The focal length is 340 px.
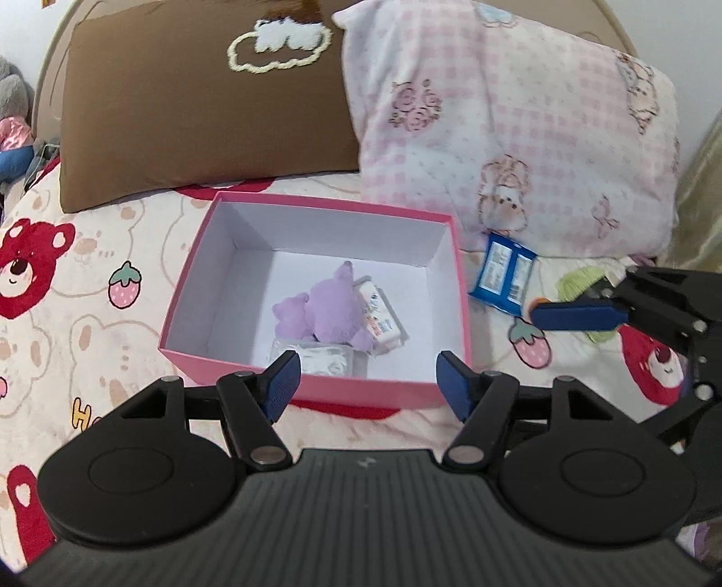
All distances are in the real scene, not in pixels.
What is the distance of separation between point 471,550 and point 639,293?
0.167m

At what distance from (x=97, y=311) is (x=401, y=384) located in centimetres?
42.1

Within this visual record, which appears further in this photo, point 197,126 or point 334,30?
point 197,126

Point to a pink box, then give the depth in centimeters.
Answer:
(312, 391), 30.7 centimeters

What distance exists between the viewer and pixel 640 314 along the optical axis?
0.130 metres

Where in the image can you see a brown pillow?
[203,104]

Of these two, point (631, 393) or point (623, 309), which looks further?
point (631, 393)

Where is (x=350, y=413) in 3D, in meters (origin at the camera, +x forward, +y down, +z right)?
(0.346, 0.146, -0.015)

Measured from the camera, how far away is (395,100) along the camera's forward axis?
1.307 ft

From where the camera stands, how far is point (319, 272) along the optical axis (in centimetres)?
45.0

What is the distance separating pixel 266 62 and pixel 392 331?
1.340ft

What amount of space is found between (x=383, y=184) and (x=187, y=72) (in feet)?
1.160

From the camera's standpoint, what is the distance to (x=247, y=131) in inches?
17.85

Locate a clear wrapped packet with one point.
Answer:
[316, 357]

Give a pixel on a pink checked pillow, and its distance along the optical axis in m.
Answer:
[519, 127], 0.417 m

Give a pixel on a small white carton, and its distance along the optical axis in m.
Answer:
(381, 314), 0.402 m

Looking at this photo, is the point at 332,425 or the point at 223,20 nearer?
the point at 332,425

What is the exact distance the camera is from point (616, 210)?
0.455m

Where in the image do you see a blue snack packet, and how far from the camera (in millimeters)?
[503,273], 456 millimeters

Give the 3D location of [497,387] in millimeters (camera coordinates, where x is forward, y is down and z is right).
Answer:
(92, 33, 40)

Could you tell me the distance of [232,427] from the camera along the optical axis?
0.067 m

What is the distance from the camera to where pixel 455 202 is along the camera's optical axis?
44.6 centimetres

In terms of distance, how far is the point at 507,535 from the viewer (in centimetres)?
3.9
